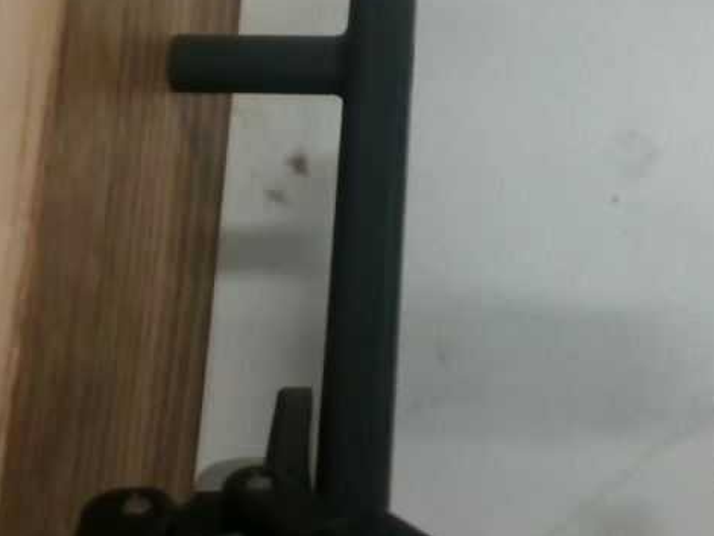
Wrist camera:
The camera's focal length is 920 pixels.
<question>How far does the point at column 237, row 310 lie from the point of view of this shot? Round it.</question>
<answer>0.27 m</answer>
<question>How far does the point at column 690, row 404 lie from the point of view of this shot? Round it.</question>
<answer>0.25 m</answer>
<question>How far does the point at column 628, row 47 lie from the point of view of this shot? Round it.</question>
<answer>0.27 m</answer>
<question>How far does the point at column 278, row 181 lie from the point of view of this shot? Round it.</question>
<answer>0.28 m</answer>
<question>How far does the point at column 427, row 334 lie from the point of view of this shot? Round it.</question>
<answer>0.26 m</answer>
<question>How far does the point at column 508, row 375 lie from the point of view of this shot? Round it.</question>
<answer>0.25 m</answer>
